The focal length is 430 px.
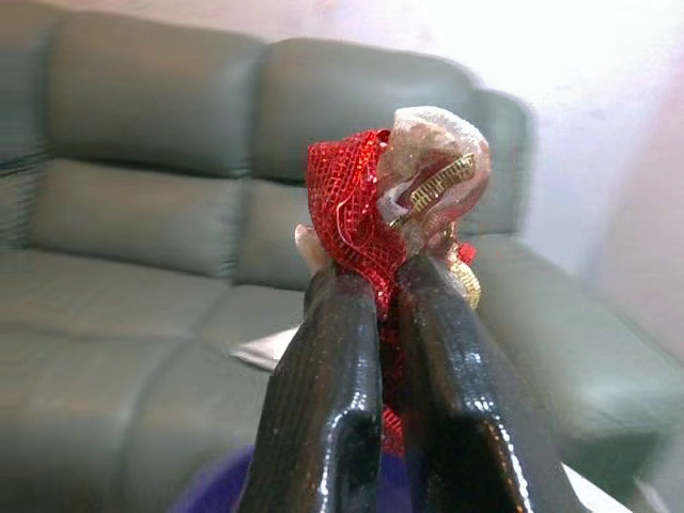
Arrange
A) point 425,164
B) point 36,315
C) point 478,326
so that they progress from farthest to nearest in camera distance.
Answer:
point 36,315 > point 425,164 > point 478,326

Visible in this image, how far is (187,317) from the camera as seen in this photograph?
852 mm

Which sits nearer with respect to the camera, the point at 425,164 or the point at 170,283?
the point at 425,164

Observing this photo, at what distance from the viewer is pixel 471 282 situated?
0.12m

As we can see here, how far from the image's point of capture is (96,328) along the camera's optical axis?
2.692 ft

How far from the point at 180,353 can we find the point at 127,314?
152mm

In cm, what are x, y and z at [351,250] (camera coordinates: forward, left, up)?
(8.5, -0.2, 0.0)

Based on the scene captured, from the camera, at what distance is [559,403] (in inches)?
24.16

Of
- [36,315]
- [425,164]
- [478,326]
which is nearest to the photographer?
[478,326]

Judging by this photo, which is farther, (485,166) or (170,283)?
(170,283)

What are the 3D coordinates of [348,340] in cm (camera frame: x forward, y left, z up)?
(6.3, -0.1, -1.3)

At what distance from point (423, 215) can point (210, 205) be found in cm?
97.9

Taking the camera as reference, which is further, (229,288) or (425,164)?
(229,288)

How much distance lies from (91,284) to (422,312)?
98.1cm

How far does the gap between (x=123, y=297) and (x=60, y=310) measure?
0.369ft

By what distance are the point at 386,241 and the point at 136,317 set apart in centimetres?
86.6

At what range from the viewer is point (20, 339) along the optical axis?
794 millimetres

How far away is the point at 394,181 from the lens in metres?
0.09

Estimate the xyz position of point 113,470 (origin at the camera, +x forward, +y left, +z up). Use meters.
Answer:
(0.604, 0.317, -0.308)

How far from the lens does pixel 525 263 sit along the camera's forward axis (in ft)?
2.98

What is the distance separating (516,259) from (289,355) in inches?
36.92

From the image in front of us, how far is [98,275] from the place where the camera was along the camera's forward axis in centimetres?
92.4

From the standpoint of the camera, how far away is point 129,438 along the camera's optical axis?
60.9 centimetres
